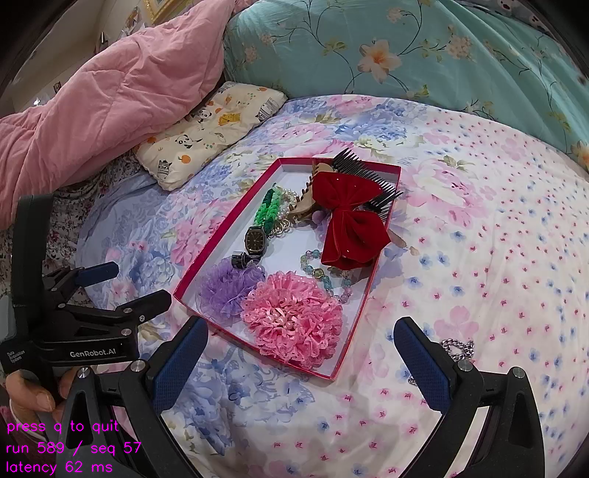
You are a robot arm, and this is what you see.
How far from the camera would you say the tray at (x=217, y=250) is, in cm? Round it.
Somewhere near 30 centimetres.
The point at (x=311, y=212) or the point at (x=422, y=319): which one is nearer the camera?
The point at (x=422, y=319) is closest.
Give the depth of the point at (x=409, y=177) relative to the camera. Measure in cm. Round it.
It's 30 centimetres away.
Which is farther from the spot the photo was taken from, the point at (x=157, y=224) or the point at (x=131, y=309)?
My answer is the point at (x=157, y=224).
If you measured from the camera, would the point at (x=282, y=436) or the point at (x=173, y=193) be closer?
The point at (x=282, y=436) is closer.
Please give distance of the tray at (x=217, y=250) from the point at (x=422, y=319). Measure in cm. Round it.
Straight line: 27 centimetres.
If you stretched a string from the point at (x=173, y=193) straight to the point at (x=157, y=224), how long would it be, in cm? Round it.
Just about 10 centimetres.
